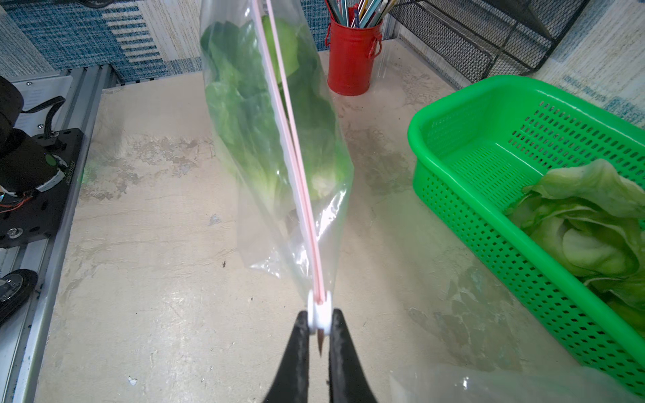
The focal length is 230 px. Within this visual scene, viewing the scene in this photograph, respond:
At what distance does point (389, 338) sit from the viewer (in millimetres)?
243

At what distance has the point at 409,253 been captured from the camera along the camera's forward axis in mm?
296

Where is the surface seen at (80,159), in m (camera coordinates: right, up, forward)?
(-0.387, 0.060, 0.365)

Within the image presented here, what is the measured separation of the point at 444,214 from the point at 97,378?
1.365ft

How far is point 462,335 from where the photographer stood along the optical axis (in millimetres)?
247

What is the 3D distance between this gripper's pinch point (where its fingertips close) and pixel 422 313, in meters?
0.213

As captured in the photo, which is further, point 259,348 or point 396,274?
point 396,274

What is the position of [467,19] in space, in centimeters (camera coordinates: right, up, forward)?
(31.0, 35.1, 47.3)

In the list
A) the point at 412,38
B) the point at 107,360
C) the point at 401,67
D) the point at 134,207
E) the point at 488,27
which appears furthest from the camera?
the point at 412,38

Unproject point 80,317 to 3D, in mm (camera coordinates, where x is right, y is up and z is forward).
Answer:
(-259, -119, 245)

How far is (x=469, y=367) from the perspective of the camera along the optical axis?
0.231 meters

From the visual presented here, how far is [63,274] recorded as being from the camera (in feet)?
0.882

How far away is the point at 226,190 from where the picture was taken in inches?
13.37

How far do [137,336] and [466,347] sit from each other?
348mm

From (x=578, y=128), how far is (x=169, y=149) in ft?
1.996

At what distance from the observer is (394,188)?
0.352m

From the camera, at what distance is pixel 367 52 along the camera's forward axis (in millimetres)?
417

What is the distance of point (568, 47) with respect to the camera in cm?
35.0

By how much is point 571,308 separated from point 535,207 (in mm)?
95

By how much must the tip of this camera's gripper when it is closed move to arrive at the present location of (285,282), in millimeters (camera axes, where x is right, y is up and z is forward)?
(-40, -42, 175)

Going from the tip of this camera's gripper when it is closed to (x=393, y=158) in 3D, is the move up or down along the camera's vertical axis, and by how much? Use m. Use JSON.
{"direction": "up", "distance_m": 0.117}

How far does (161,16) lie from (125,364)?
0.602 metres

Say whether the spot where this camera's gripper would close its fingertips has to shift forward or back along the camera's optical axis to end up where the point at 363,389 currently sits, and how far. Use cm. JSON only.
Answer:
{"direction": "back", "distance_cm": 3.5}

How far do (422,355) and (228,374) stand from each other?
0.198m

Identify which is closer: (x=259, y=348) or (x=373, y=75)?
(x=259, y=348)

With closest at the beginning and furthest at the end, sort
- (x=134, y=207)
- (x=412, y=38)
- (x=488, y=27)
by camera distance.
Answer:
(x=134, y=207)
(x=488, y=27)
(x=412, y=38)

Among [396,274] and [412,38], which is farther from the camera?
[412,38]
